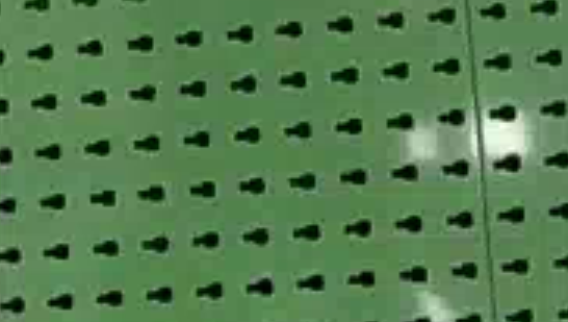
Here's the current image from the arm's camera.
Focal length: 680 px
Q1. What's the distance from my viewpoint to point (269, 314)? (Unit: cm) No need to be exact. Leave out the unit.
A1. 66

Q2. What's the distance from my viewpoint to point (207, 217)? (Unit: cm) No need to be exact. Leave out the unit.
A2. 66

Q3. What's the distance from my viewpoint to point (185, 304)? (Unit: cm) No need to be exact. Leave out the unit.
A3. 66

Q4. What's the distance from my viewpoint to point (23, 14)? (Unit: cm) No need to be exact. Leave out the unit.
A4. 65

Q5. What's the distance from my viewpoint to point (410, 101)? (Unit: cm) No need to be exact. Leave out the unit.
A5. 67

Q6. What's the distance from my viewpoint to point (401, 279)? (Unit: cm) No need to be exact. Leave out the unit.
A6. 67

